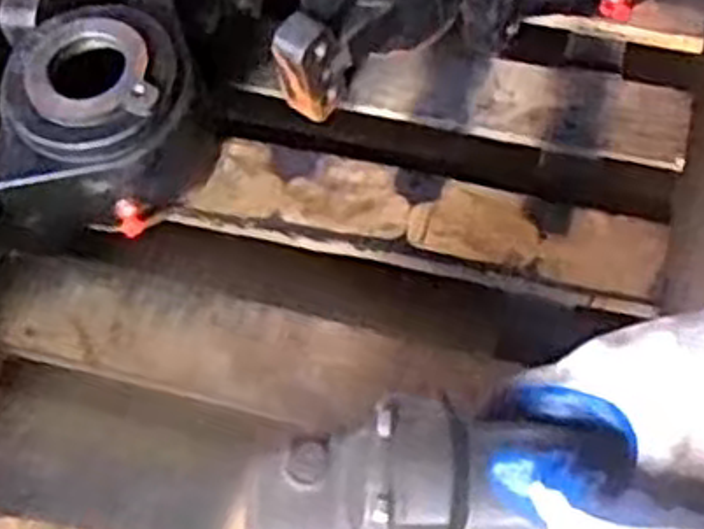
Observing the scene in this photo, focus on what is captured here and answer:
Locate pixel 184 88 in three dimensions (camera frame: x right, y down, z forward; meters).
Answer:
(-0.097, -0.103, 0.668)

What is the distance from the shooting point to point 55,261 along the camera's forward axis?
0.713 metres

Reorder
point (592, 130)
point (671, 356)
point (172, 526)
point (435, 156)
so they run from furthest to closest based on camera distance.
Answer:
1. point (435, 156)
2. point (592, 130)
3. point (172, 526)
4. point (671, 356)

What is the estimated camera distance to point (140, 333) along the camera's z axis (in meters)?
0.696

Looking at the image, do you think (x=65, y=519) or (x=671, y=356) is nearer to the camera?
(x=671, y=356)

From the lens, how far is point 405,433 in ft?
1.419

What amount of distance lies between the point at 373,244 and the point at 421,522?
312 mm

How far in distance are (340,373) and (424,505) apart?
242 mm

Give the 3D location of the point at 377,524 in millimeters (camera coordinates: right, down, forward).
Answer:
(10, 92, 417)

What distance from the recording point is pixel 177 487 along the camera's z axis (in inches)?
26.13

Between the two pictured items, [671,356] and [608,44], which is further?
[608,44]

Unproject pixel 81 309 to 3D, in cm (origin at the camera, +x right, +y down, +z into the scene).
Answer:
(-16.0, 2.5, 70.4)

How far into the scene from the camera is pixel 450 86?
759 millimetres

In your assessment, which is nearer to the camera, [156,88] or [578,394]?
[578,394]

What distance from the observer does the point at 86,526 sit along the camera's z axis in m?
0.649

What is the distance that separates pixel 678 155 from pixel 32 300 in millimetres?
414

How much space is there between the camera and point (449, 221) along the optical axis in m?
0.706

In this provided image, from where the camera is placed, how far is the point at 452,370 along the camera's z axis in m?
0.663

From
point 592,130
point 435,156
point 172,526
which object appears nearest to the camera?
point 172,526

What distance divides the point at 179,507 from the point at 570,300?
0.830 feet

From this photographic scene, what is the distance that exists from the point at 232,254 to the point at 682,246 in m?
0.322

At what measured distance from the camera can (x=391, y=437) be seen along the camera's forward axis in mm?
429

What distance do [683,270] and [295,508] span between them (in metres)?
0.424
